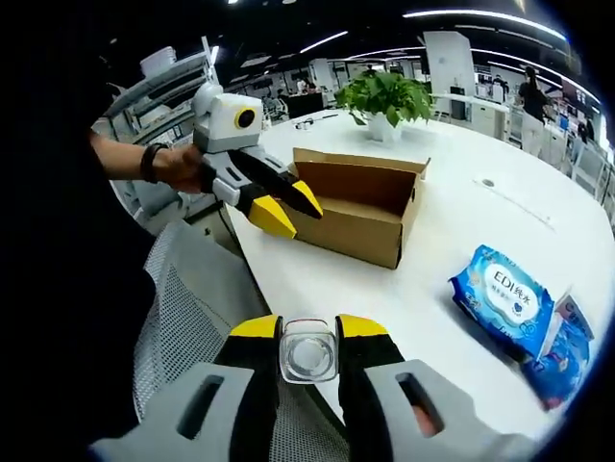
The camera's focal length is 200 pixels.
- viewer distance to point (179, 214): 1.459 m.
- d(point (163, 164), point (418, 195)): 0.409 m.
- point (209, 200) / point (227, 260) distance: 2.234 m.
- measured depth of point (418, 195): 0.327 m.
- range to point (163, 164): 0.209 m.
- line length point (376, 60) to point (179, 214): 6.104 m.
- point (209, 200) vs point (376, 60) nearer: Point (209, 200).
